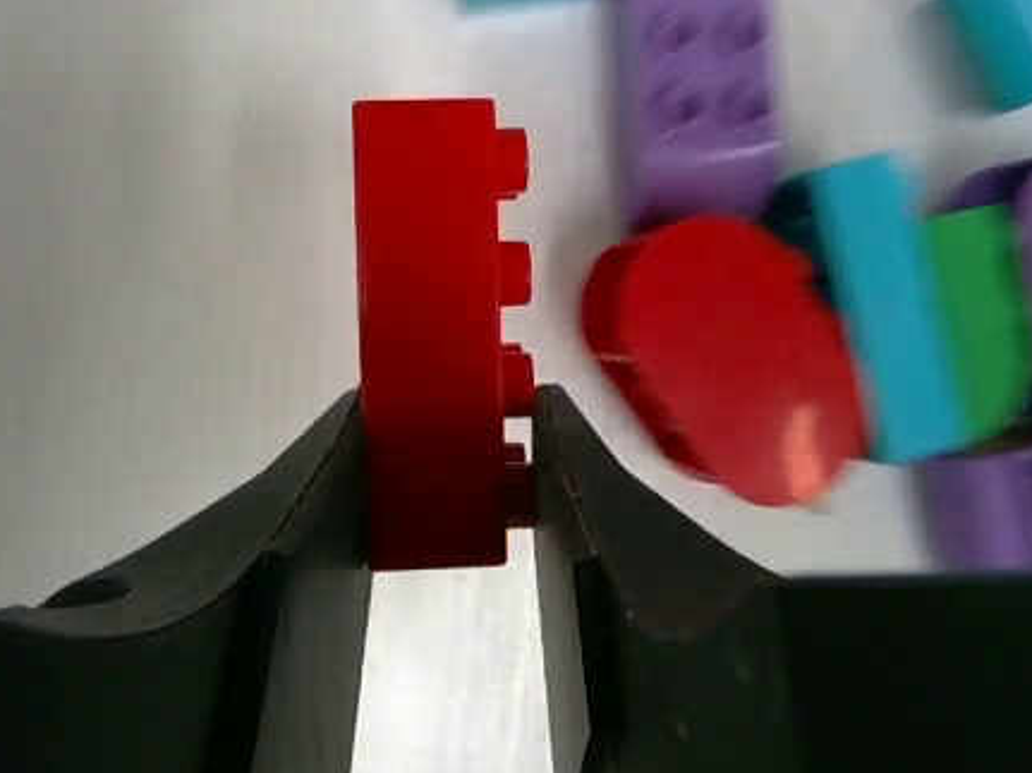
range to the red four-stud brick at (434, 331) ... 0.119m.
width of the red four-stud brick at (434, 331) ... 0.018m.
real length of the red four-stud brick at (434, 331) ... 0.059m.
